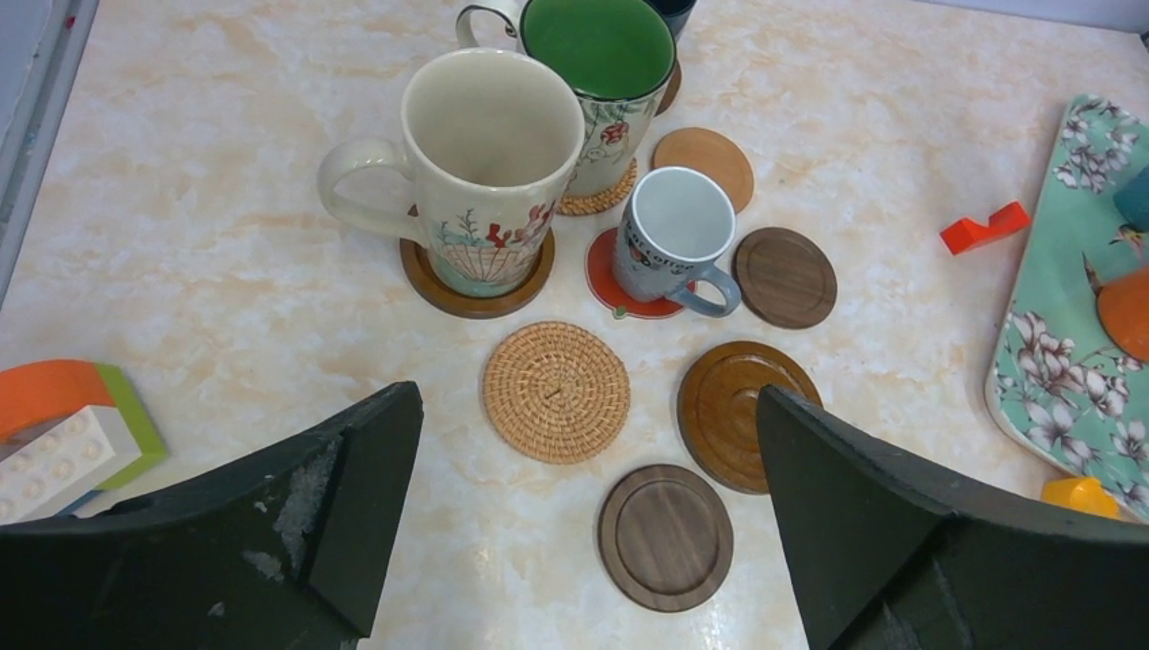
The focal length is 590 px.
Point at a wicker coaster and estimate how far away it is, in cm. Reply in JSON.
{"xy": [556, 379], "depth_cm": 39.8}
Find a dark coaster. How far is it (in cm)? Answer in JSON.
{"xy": [783, 271], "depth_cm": 47.1}
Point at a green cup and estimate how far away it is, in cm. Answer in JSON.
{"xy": [600, 41], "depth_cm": 40.5}
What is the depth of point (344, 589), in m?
0.103
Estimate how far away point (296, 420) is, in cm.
35.9
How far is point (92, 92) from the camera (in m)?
0.412
